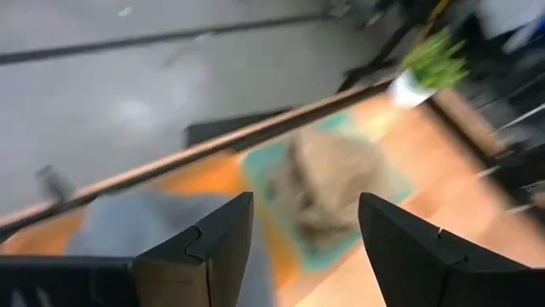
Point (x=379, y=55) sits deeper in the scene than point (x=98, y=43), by 0.91 metres.
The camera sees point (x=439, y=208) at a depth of 0.58 metres.
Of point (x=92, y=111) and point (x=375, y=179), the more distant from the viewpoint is point (x=92, y=111).
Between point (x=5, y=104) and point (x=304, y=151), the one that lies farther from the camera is point (x=5, y=104).
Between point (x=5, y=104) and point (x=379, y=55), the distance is 2.59 metres.
